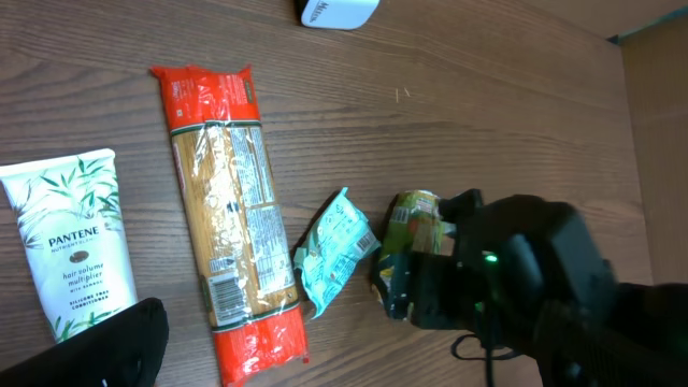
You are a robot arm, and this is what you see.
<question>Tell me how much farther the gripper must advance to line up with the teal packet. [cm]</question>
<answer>24.3</answer>
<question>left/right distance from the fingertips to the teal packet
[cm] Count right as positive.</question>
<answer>-0.5</answer>
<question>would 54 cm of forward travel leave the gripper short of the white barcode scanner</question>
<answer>No.</answer>
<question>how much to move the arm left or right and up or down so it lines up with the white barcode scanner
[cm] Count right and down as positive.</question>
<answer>+0.0, -7.9</answer>
